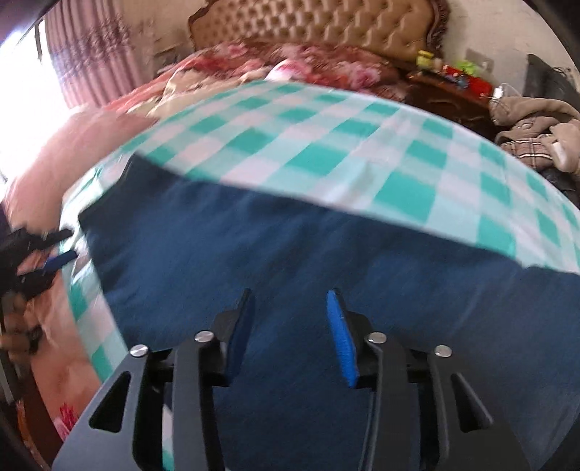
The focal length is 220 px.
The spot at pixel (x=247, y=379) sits 11.8 cm from the camera.
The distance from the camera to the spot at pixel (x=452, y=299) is 12.3 cm.
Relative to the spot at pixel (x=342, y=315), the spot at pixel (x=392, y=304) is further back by 4.3 cm.
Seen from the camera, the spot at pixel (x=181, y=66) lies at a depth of 78.1 cm.
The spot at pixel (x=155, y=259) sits 18.3 cm from the camera.
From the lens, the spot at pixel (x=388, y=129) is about 29.0 cm away.
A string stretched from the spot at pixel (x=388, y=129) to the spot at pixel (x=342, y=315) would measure 31.2 cm.
